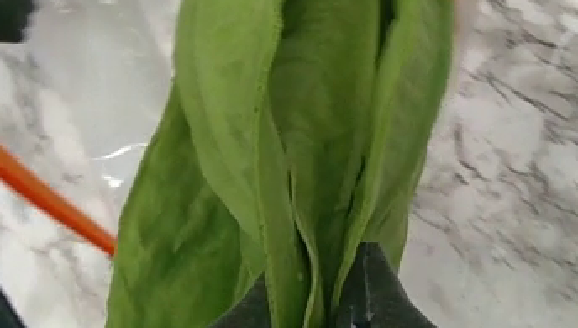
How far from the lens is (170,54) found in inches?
16.63

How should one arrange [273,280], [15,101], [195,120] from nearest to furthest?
[273,280], [195,120], [15,101]

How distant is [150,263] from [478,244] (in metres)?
0.19

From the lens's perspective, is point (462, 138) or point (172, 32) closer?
point (462, 138)

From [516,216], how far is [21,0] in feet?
0.73

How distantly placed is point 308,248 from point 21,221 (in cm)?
36.6

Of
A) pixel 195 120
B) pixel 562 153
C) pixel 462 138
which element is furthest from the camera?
pixel 462 138

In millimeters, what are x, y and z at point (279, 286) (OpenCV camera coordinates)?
(-1, 18, 109)

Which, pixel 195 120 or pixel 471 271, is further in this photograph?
pixel 471 271

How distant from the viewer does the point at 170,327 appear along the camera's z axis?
0.529ft

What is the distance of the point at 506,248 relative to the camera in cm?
31.3

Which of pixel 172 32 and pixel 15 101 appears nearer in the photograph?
pixel 172 32

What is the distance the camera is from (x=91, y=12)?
1.499 feet

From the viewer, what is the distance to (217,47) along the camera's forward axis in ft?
0.50

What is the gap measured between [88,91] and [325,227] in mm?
349

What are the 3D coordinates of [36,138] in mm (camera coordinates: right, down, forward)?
(-151, -15, 456)

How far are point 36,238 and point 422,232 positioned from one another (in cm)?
23.3

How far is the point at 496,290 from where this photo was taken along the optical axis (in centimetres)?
31.2

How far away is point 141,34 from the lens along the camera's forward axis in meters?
0.44

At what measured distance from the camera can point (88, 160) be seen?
0.43 metres

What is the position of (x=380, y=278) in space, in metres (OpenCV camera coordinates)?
(0.015, 0.019, 0.118)

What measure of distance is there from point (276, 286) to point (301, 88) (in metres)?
0.04

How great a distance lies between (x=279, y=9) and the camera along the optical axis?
146 mm
